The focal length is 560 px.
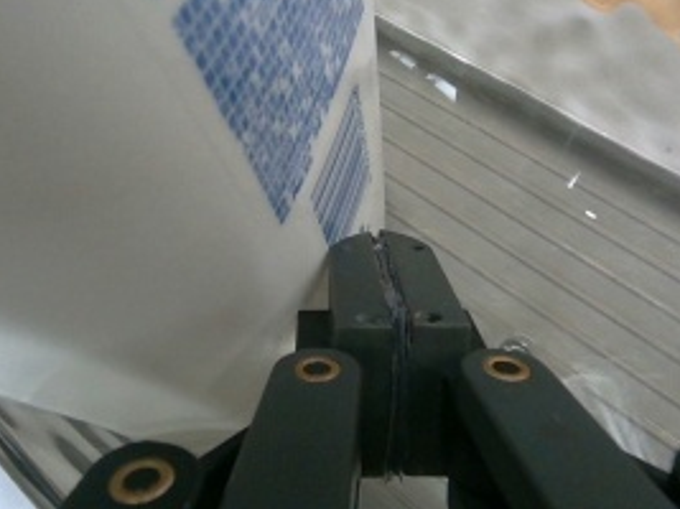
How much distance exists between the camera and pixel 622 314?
149 millimetres

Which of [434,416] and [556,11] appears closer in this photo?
[434,416]

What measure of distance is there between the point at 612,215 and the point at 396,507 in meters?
0.100

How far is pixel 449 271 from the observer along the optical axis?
6.22 inches

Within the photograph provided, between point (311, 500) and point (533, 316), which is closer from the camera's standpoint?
point (311, 500)

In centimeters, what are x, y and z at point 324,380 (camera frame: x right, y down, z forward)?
(-0.2, 1.6, 6.9)

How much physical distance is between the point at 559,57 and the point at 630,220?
51 millimetres

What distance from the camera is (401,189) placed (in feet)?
0.556

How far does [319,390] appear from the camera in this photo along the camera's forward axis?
0.067 meters

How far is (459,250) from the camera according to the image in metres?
0.160

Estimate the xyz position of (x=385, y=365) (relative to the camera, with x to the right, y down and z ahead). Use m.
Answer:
(0.007, 0.016, 0.081)

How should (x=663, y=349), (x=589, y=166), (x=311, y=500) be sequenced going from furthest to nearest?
(x=589, y=166) → (x=663, y=349) → (x=311, y=500)

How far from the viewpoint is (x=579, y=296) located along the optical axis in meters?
0.152

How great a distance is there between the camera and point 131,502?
0.053m

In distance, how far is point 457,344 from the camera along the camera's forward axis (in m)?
0.081

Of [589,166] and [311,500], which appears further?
[589,166]

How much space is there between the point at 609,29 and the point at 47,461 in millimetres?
186

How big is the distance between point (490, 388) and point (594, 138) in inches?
5.07

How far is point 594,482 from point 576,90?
13.9cm

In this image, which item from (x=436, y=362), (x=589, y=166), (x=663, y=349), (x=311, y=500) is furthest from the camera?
(x=589, y=166)

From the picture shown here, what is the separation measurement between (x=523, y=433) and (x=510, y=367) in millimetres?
14

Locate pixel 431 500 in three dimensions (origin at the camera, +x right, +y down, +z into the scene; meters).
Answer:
(0.022, 0.060, 0.135)

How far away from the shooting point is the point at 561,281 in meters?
0.154
